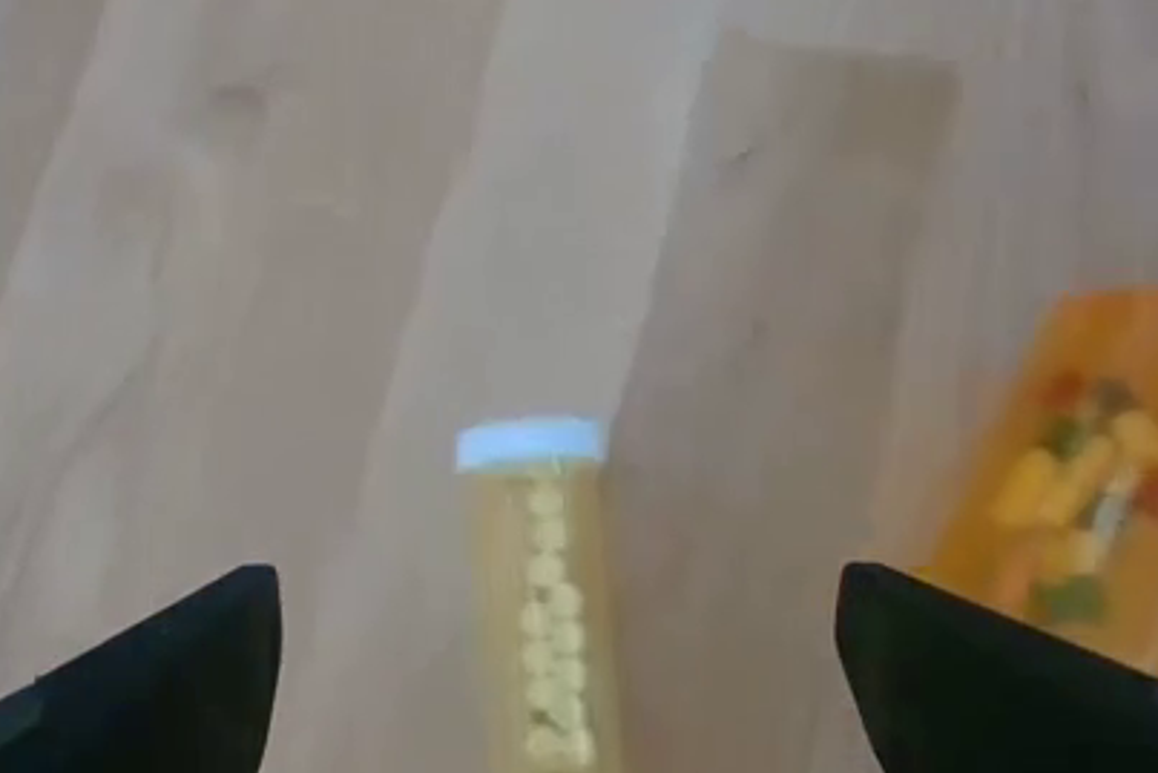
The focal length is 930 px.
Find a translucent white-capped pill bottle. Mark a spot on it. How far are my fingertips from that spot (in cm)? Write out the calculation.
Where the fingertips would meet: pixel (564, 611), depth ≈ 11.0 cm
Translucent white-capped pill bottle: pixel (533, 458), depth ≈ 15.5 cm
Forward = object depth - fingertip depth = 15.5 - 11.0 = 4.5 cm
Right of the fingertips ≈ -0.1 cm
Down from the fingertips ≈ -1.7 cm
Distance = √(forward² + right² + down²) = √(4.5² + (-0.1)² + (-1.7)²) = 4.8 cm
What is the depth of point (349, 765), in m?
0.174
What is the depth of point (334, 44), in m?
0.205
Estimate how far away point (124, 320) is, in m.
0.200
